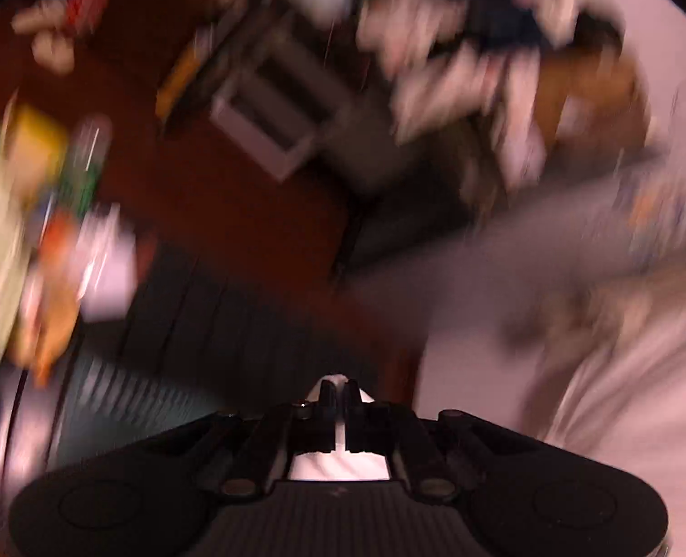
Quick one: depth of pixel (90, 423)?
It's 12.1 inches away.
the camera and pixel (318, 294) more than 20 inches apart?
Yes
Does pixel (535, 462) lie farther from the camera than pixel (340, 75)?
No
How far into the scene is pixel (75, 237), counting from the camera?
Pixel (75, 237) sits about 13.4 inches away.
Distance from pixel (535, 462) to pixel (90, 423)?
approx 18.1 inches
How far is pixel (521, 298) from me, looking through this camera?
Depth: 44.5 inches.
